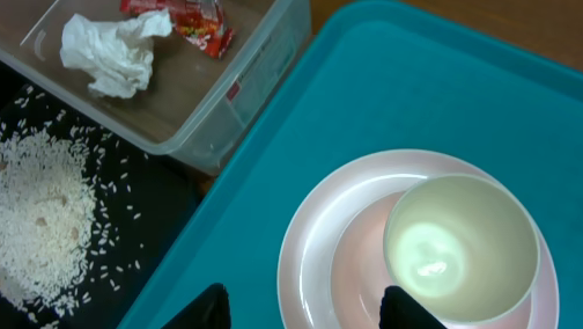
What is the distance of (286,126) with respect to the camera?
0.332m

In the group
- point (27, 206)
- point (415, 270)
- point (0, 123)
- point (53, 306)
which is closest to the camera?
point (415, 270)

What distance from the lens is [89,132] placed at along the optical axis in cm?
36.5

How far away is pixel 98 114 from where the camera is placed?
26.0cm

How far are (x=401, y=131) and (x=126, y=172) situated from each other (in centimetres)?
24.6

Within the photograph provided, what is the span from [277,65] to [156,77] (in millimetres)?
138

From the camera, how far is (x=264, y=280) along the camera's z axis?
0.293 m

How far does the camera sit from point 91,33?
32.9cm

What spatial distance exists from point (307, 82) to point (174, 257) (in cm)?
18.6

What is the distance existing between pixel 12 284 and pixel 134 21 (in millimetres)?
254

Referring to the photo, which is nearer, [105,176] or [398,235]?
[398,235]

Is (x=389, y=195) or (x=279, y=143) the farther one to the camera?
(x=279, y=143)

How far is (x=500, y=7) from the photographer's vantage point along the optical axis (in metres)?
0.337

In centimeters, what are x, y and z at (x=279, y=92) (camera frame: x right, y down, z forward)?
(-1.0, -6.2, 32.5)

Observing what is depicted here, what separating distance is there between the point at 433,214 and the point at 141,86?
275 mm

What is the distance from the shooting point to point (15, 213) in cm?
34.9

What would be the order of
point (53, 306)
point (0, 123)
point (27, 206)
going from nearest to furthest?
point (53, 306), point (27, 206), point (0, 123)

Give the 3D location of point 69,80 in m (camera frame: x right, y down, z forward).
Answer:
(-0.227, -0.086, 0.391)

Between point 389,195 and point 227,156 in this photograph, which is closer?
point 389,195

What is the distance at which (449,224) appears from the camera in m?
0.268

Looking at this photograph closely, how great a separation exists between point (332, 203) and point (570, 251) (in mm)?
174

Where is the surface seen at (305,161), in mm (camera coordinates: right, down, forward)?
(13, -2, 319)

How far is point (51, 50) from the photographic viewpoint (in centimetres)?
41.0
